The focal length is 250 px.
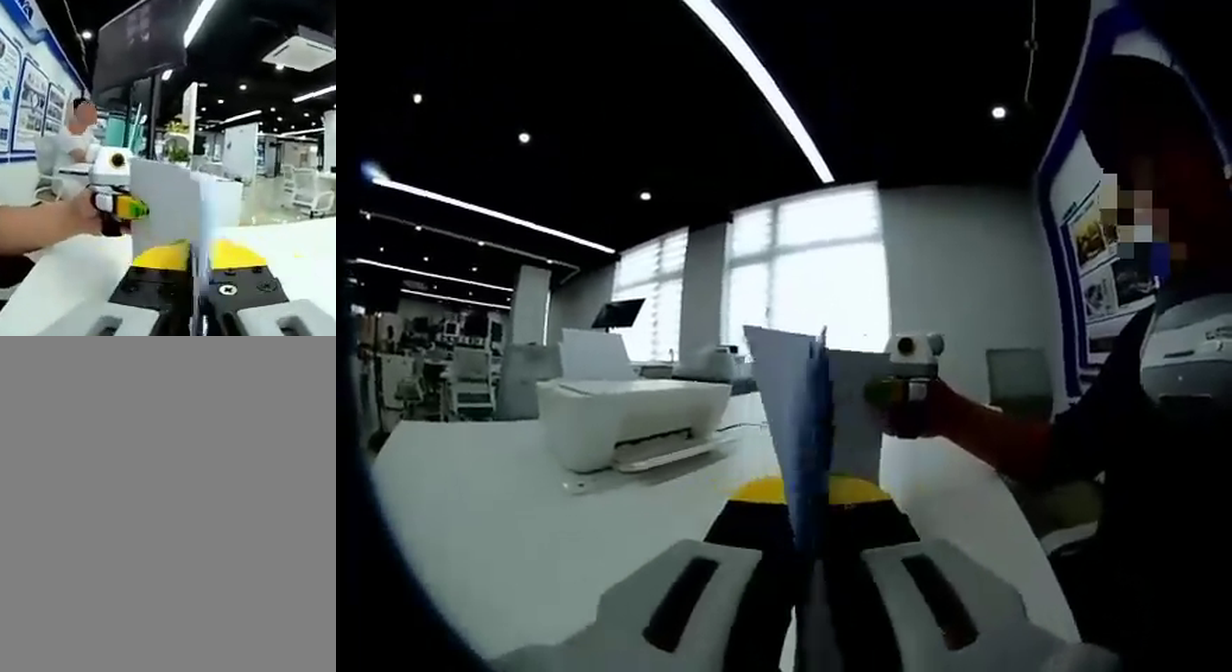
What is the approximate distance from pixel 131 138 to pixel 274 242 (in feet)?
4.441

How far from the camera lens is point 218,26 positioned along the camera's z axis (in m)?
3.059

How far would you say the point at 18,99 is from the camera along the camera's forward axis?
240.6 cm

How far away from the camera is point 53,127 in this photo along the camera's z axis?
12.732ft

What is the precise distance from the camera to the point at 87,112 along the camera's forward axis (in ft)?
6.868

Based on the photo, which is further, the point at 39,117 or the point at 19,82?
the point at 39,117

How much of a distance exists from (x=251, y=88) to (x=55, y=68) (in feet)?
12.222

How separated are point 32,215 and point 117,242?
0.725 ft

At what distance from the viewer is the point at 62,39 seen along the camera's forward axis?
11.087 ft

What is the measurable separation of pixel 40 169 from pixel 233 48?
3.320 metres

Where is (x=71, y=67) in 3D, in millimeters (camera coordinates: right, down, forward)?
(-1879, -1828, 4228)

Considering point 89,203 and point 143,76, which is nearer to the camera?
point 89,203

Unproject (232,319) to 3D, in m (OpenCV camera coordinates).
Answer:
(0.017, 0.045, 0.061)

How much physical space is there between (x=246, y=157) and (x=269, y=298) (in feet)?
9.065

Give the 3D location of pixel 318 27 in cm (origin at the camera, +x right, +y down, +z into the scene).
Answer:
(201.1, -183.8, 251.7)

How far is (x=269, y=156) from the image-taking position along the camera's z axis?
16.005ft

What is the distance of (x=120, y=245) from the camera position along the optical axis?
56.4 cm

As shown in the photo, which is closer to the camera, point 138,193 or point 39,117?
point 138,193

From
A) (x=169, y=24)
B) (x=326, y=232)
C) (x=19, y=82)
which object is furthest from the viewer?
(x=19, y=82)

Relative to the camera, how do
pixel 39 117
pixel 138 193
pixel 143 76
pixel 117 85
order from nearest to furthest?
pixel 138 193
pixel 143 76
pixel 117 85
pixel 39 117

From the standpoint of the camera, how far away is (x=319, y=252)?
50.7 centimetres

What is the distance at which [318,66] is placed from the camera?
3043 millimetres

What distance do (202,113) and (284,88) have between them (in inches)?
70.83
